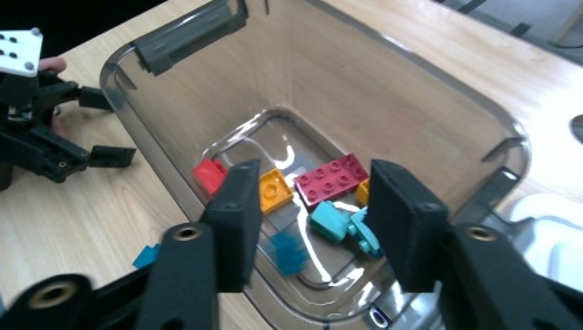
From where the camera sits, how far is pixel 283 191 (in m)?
0.271

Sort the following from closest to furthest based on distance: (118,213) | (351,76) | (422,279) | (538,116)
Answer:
1. (422,279)
2. (351,76)
3. (118,213)
4. (538,116)

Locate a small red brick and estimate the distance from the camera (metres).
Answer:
(209, 175), 0.259 metres

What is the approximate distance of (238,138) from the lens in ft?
1.056

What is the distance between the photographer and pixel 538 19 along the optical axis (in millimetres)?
1330

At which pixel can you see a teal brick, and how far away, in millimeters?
(330,222), 246 millimeters

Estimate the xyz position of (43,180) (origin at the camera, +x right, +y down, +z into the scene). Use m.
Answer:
(-0.260, 0.017, 0.312)

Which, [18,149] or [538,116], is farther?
[538,116]

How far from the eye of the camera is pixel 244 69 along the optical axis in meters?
0.285

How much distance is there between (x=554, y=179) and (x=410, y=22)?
25.7 cm

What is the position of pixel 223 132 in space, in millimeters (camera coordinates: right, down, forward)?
(-73, -35, 324)

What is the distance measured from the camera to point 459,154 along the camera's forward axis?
189mm

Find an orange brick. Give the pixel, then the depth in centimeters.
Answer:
[275,190], 27.1 centimeters

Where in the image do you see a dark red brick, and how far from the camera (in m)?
(330, 178), 0.272 m

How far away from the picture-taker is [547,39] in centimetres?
126.2

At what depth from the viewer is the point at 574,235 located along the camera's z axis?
242 millimetres

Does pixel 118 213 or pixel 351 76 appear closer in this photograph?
pixel 351 76

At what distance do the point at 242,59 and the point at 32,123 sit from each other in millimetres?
189

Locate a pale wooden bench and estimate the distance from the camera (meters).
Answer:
(68, 227), 0.283 meters

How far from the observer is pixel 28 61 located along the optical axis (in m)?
0.224

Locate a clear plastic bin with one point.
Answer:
[384,90]

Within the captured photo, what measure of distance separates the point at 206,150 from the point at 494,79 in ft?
1.098

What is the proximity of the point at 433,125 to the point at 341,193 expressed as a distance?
0.326 ft
